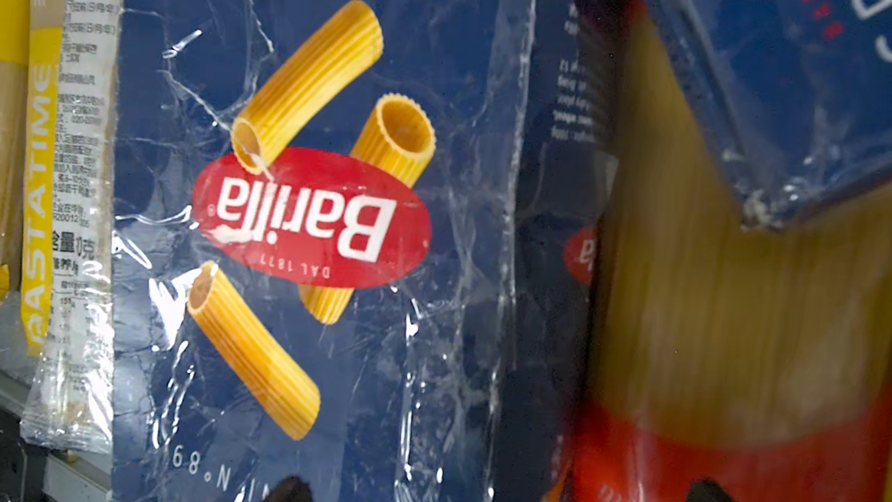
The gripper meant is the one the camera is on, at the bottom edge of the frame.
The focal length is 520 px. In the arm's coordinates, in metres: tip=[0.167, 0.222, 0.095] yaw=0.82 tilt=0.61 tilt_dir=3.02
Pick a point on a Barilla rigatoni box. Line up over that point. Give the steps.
Barilla rigatoni box: pixel (322, 146)
Going straight down, the gripper lands at: (563, 426)
Offset right in the image ≈ -0.061 m
Offset up in the image ≈ 0.066 m
Image right, in the arm's axes = (cos(yaw), sin(yaw)) = (cos(0.82), sin(0.82)) = (0.682, 0.731)
Image up, in the arm's axes = (-sin(yaw), cos(yaw)) = (-0.731, 0.682)
Move = offset right · image right + offset up · image up = -0.061 · (0.682, 0.731) + 0.066 · (-0.731, 0.682) = (-0.090, 0.000) m
Goal = tip + move = (0.167, 0.222) + (-0.090, 0.000) = (0.077, 0.222) m
Distance to move = √((-0.090)² + 0.000²) = 0.090 m
Lined up to begin with (within 0.02 m)? 0.090 ≥ 0.02, so no
